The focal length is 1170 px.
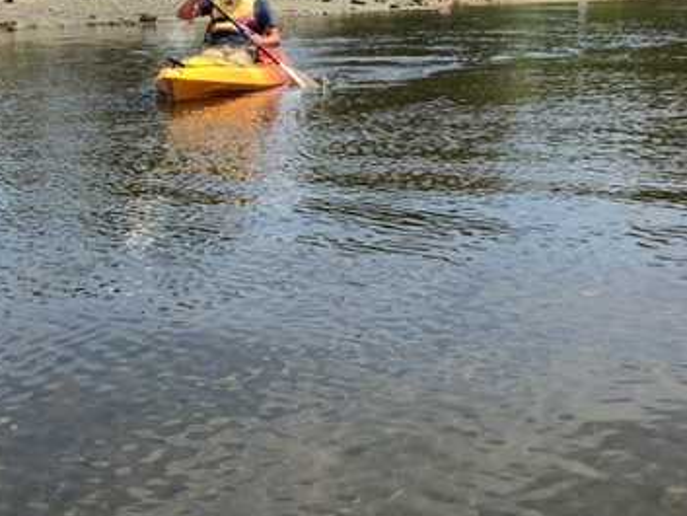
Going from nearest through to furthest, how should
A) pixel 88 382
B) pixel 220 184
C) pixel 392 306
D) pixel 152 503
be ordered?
pixel 152 503 → pixel 88 382 → pixel 392 306 → pixel 220 184

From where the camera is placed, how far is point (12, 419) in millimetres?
5544

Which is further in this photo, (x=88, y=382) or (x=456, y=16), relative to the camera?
(x=456, y=16)

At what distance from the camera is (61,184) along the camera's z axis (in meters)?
11.2

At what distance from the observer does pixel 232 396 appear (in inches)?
232

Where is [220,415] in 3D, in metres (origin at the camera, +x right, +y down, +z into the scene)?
(-0.59, 0.76, 5.66)

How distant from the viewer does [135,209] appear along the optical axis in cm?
1016

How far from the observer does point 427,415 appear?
18.7 ft

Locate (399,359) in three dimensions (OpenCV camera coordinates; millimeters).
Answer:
(302, 549, 6467)

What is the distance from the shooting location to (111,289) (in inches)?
304

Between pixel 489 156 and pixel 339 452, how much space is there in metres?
8.20

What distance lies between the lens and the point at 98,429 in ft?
17.9

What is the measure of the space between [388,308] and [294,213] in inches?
115

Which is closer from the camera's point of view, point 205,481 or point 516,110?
point 205,481

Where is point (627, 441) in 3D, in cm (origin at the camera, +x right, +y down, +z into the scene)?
(127, 82, 542)

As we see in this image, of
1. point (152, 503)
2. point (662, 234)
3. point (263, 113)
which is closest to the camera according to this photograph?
point (152, 503)

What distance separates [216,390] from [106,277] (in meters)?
2.33

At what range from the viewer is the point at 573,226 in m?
9.66

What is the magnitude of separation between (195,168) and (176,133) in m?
2.50

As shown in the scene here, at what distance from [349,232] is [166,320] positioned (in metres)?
2.66

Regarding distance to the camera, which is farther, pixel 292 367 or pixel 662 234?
pixel 662 234

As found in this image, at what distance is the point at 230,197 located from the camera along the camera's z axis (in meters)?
10.7

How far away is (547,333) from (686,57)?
2235 cm
